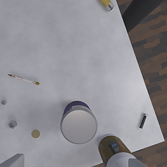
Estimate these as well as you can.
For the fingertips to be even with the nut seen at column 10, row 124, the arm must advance 226 millimetres.
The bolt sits 292 millimetres from the gripper's fingertips.
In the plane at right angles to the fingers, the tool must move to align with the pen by 137 millimetres to the left and 103 millimetres up.
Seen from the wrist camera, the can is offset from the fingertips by 5 millimetres to the right.
